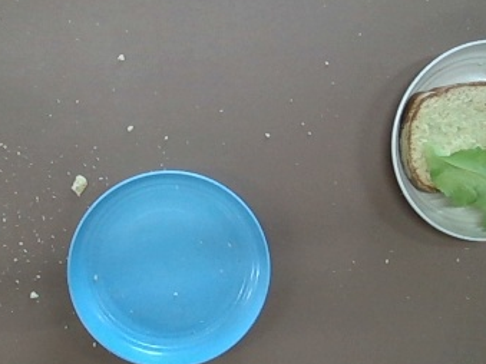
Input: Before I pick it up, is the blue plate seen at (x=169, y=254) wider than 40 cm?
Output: no
